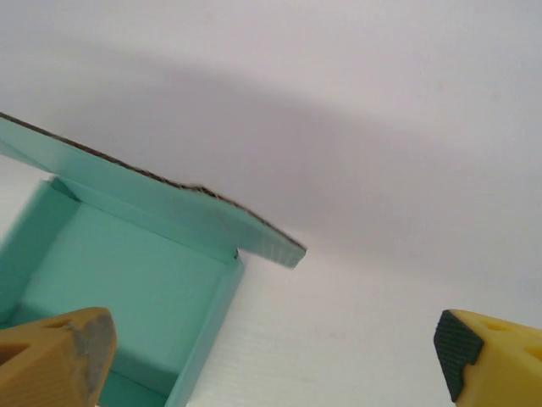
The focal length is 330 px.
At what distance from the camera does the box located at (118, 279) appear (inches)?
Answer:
Around 9.8 in
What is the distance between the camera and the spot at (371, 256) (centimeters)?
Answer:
Around 25.7 cm
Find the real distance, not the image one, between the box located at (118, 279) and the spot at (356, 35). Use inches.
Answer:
Around 12.0 in
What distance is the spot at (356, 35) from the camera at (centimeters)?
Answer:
Around 32.0 cm
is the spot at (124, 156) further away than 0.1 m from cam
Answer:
Yes
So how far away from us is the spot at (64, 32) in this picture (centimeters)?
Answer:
Around 31.4 cm
